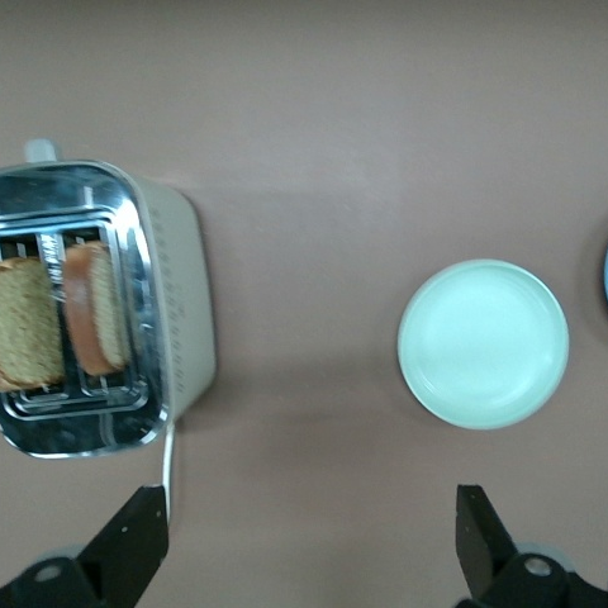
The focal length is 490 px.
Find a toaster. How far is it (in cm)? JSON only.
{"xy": [46, 205], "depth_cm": 39.1}
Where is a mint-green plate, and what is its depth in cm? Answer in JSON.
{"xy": [483, 342], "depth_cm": 59.4}
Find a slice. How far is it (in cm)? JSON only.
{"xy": [6, 307], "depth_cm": 38.0}
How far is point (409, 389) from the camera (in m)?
0.604
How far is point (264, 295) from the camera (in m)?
0.588
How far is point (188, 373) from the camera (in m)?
0.473
